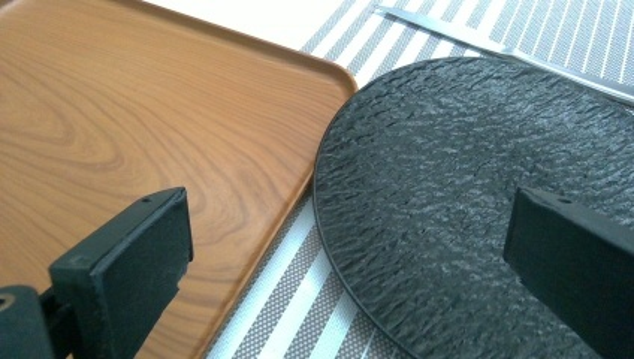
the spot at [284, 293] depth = 0.180 m
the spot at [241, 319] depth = 0.174 m
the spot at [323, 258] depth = 0.189 m
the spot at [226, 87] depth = 0.256 m
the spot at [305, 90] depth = 0.251 m
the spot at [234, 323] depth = 0.173 m
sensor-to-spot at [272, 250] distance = 0.193 m
